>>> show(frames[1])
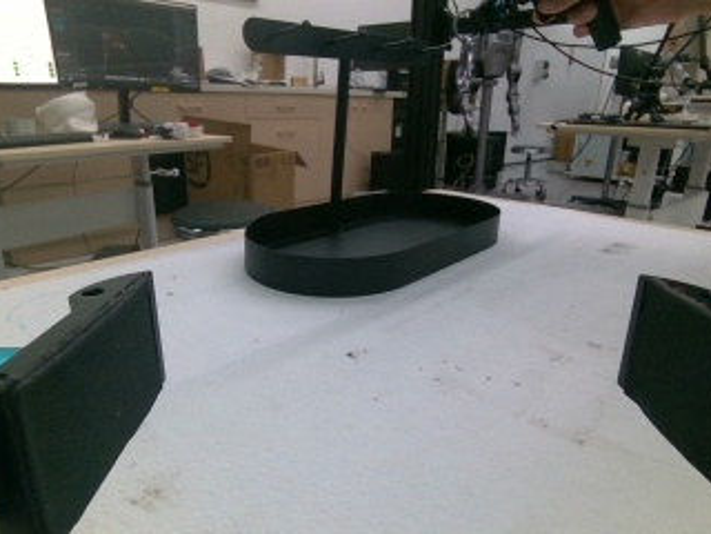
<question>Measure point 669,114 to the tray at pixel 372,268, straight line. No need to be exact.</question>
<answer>2314mm</answer>
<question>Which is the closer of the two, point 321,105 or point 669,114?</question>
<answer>Point 669,114</answer>
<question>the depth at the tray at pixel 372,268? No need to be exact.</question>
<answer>350mm</answer>
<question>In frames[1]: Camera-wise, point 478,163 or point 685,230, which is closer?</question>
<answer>Point 685,230</answer>
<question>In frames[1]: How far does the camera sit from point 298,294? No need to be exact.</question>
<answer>353mm</answer>
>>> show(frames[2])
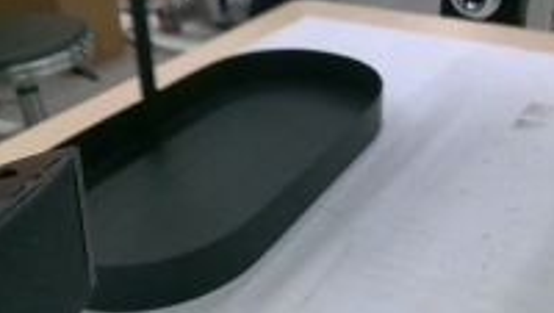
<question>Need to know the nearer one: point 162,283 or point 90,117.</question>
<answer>Point 162,283</answer>
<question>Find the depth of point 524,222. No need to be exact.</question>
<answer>343mm</answer>
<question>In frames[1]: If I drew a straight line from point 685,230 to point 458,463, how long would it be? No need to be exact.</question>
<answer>525mm</answer>
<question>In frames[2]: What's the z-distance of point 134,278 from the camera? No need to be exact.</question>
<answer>293mm</answer>
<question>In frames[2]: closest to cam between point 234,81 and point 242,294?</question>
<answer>Point 242,294</answer>
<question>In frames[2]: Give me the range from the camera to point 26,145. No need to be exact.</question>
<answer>496mm</answer>
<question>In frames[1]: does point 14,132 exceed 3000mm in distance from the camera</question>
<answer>No</answer>
